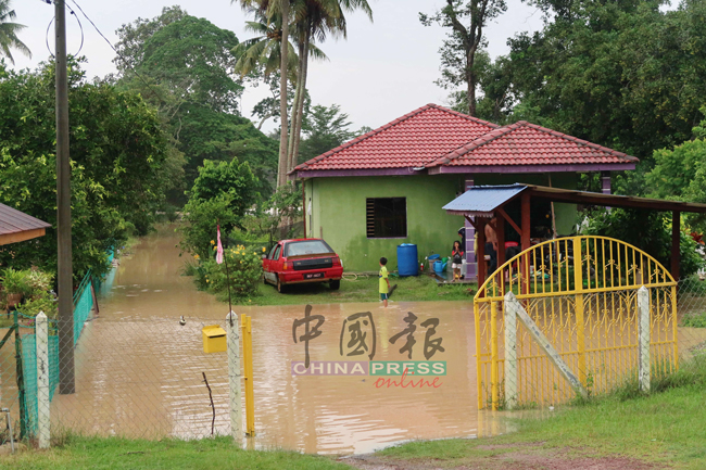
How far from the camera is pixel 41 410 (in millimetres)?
6703

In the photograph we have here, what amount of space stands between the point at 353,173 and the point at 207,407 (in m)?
13.9

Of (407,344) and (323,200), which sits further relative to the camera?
(323,200)

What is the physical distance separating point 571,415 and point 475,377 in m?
2.75

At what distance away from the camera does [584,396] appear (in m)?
8.41

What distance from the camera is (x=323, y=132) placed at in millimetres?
65750

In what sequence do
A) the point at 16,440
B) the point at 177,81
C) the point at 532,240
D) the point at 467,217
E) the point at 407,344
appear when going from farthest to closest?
the point at 177,81 > the point at 532,240 > the point at 467,217 > the point at 407,344 > the point at 16,440

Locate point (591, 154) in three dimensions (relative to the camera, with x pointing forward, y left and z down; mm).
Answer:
(20922, -7034, -2371)

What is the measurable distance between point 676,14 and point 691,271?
52.3 ft

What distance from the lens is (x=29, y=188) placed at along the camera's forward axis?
16.2 m

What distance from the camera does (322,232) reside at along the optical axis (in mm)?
22641

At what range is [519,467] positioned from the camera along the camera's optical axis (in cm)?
591

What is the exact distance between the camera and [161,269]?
29.4 meters

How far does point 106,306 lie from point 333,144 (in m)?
48.8

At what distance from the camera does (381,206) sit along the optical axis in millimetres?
22672

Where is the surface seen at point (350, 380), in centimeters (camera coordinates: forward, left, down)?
(1041, 4, 214)

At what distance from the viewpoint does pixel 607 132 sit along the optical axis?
110 feet

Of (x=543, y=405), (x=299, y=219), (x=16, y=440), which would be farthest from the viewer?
(x=299, y=219)

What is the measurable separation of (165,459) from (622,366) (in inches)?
269

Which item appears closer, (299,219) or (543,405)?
(543,405)

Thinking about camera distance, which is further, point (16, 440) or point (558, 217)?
point (558, 217)

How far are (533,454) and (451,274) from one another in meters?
14.5

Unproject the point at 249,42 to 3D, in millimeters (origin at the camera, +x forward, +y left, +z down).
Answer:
(36125, 5284, -9794)
